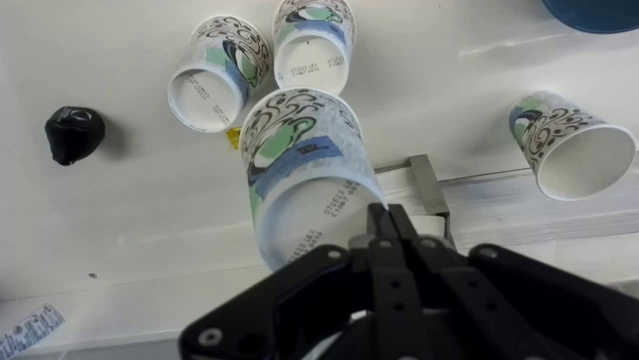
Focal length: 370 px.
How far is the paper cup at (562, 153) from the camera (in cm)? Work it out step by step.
Actual size ≈ 8.7 cm
Opposite edges: (543, 193), (584, 111)
Apparent size = √((584 - 543)² + (193 - 111)²) = 92 px
Depth = focal length · actual size / apparent size = 370 · 8.7 / 92 = 35.0 cm
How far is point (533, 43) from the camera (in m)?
0.40
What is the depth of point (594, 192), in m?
0.38
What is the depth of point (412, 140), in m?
0.47
